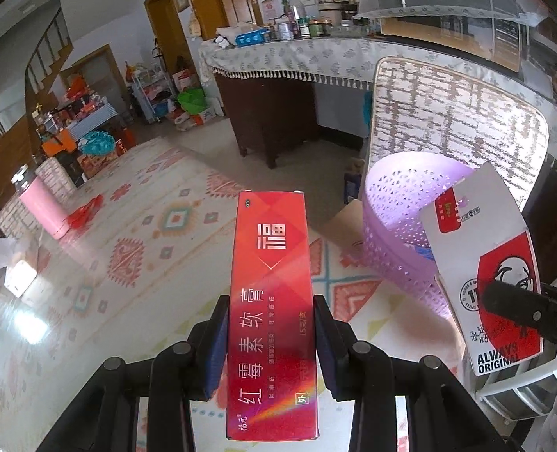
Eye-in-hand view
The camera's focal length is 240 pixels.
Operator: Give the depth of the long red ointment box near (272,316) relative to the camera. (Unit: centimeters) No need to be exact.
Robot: 10 centimeters.
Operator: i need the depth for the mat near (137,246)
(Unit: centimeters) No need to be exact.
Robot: 29 centimeters.
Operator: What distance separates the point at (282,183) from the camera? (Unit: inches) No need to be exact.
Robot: 62 inches.
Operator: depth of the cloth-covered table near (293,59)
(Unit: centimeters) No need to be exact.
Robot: 89 centimeters.
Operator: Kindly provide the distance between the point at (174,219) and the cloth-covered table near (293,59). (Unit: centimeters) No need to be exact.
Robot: 97 centimeters.
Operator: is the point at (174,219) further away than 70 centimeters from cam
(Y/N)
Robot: N.
